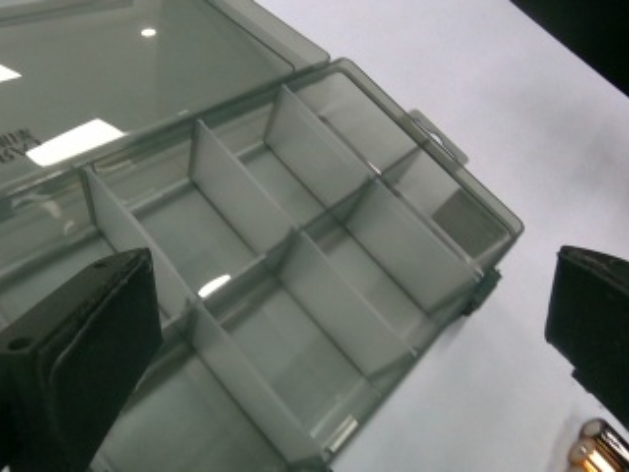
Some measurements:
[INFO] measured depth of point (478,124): 12 inches
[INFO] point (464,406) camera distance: 8 inches
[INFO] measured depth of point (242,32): 11 inches
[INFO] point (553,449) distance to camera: 8 inches
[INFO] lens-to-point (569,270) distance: 4 inches
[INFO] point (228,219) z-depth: 8 inches
